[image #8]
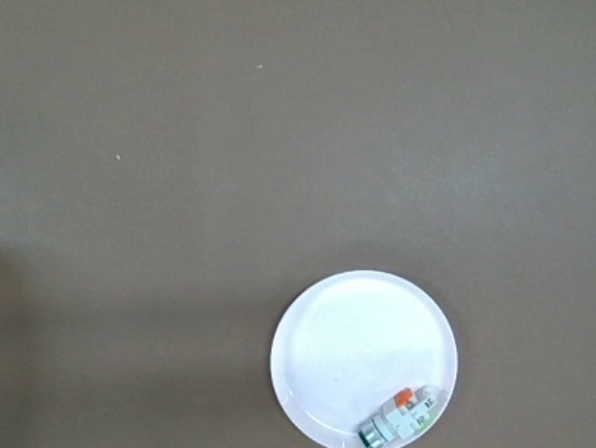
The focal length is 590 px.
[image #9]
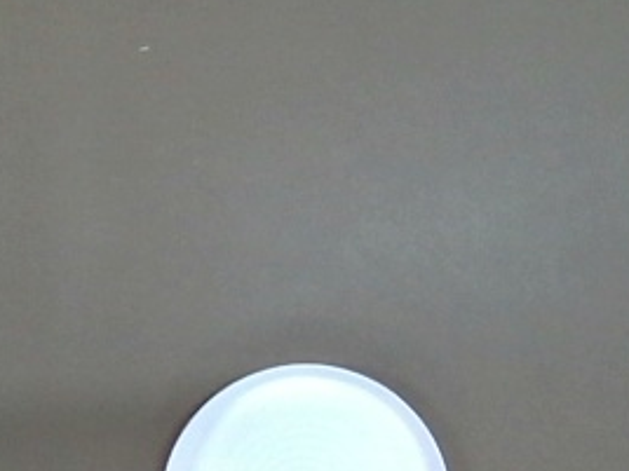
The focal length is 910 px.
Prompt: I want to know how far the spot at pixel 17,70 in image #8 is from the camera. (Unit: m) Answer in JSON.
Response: {"answer_m": 0.613}

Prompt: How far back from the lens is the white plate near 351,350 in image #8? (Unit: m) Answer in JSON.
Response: {"answer_m": 0.581}

